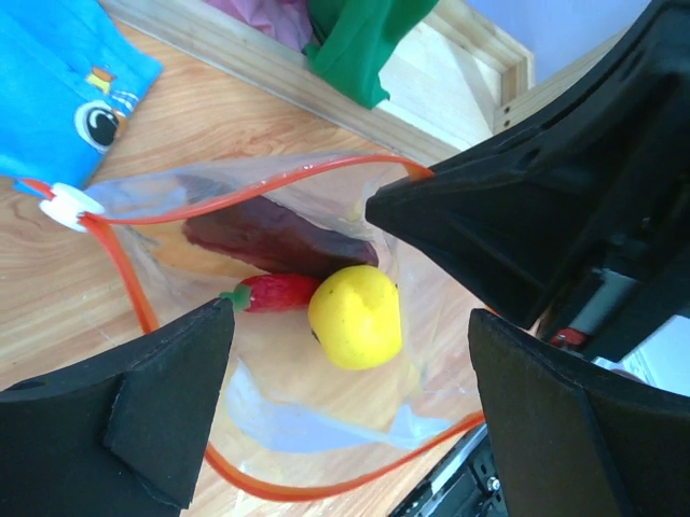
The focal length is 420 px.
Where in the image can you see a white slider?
[68,205]

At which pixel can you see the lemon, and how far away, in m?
[356,316], 0.310 m

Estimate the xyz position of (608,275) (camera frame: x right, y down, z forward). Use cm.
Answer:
(6.7, 0.3, 10.8)

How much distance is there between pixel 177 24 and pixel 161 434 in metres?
0.38

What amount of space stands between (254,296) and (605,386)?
0.29 metres

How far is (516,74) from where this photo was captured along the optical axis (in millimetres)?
620

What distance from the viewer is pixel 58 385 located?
0.07 metres

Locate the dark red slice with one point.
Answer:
[268,237]

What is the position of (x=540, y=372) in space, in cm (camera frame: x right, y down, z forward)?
(4.1, 2.4, 9.2)

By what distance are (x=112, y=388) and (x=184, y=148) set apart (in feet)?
1.10

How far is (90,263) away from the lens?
0.31 meters

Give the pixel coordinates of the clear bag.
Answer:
(268,399)

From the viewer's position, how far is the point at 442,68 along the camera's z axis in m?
0.58

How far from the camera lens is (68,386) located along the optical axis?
7.3 centimetres

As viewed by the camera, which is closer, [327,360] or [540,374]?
[540,374]

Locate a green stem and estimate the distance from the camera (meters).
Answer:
[243, 296], 0.342 meters

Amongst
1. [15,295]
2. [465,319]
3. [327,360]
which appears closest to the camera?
[15,295]

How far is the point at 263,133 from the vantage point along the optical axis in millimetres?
415

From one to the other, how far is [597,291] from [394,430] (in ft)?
1.11

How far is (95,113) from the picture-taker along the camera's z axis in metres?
0.31

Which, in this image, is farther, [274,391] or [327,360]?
[327,360]

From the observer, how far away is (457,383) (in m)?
0.47
